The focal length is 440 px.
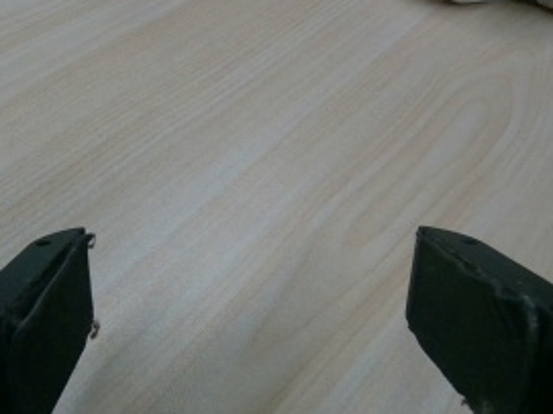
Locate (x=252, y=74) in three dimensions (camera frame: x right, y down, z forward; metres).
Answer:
(-0.011, -0.054, 0.183)

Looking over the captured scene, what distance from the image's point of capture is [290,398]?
0.390 ft

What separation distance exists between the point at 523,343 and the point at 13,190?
0.448ft

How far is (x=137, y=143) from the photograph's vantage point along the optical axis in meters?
0.15

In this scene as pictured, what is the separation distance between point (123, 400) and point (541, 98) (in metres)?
0.21

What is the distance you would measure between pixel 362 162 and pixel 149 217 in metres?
0.08

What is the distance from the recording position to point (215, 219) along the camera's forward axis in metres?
0.14

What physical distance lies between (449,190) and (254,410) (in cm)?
10.8

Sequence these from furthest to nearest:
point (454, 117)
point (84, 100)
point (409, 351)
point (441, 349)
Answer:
point (454, 117), point (84, 100), point (409, 351), point (441, 349)

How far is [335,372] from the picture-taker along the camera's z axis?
0.13 meters

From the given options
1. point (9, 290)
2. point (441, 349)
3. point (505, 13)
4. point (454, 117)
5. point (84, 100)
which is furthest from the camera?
point (505, 13)

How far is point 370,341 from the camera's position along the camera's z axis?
0.13 m

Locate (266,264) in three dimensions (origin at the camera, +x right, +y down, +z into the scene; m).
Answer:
(-0.004, 0.018, 0.139)

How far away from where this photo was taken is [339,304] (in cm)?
13.7

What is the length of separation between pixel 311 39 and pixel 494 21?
104 mm

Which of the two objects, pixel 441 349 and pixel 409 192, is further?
pixel 409 192

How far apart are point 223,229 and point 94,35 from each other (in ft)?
0.34

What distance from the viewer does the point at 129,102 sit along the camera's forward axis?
0.16m

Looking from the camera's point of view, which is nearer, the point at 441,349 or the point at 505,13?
the point at 441,349

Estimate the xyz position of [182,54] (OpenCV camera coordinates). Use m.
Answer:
(-0.039, -0.063, 0.181)

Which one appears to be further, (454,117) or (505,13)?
(505,13)

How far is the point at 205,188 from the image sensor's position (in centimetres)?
14.8

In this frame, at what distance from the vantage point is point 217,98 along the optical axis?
172 millimetres
